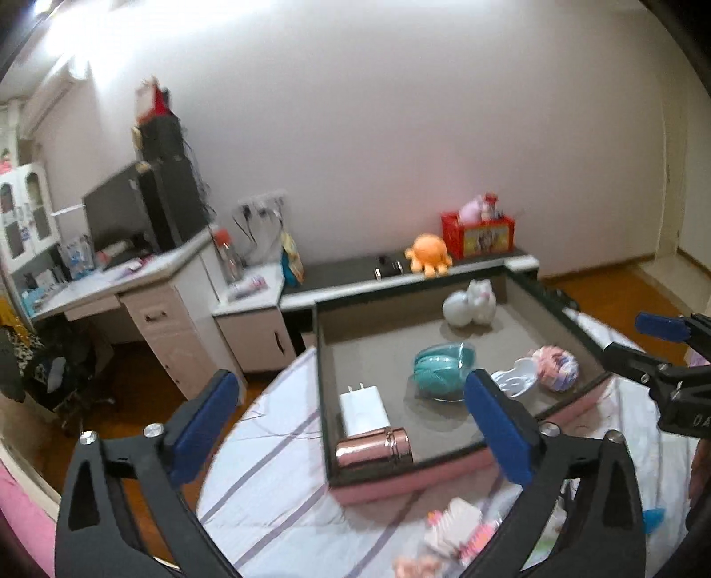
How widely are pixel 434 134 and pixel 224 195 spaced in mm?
1045

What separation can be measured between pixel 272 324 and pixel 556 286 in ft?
5.843

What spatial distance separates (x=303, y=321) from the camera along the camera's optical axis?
1.100 m

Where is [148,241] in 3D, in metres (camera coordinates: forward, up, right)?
(1.115, 0.263, -1.032)

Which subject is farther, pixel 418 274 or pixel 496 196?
pixel 496 196

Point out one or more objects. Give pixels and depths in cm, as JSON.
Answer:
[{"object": "tray", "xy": [378, 485], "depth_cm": 15.6}, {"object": "copper cup", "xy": [374, 451], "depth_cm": 17.4}, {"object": "charger", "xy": [363, 409], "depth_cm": 23.1}]

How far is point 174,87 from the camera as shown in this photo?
0.852 metres

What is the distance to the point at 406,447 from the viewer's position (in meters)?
0.172

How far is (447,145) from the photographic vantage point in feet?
3.669

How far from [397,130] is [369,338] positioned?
110.1 cm

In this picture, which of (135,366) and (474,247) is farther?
(135,366)

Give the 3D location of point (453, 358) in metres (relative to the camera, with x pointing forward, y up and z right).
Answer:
(0.233, -0.060, 0.096)

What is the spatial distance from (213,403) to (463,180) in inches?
55.67

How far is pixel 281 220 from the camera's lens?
123.9cm

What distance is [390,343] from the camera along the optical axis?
333 mm

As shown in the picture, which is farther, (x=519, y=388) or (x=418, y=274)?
(x=418, y=274)

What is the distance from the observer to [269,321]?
41.83 inches

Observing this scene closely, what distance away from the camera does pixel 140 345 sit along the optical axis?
64.60 inches
